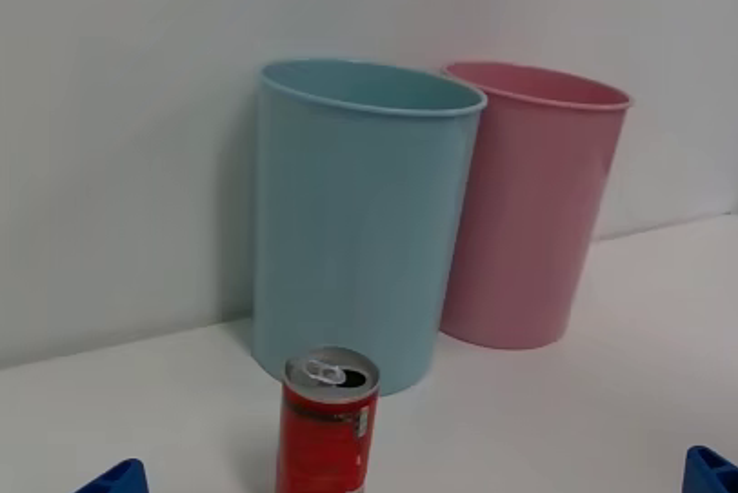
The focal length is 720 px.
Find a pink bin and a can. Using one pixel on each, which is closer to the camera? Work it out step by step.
Pink bin: at (529, 208), depth ~ 57.8 cm
Can: at (328, 450), depth ~ 37.7 cm
Compare the depths: 37.7 < 57.8
Closer: can
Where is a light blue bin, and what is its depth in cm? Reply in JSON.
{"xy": [362, 226], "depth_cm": 48.1}
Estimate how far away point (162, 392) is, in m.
0.518
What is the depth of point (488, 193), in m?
0.578
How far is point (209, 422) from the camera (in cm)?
49.3
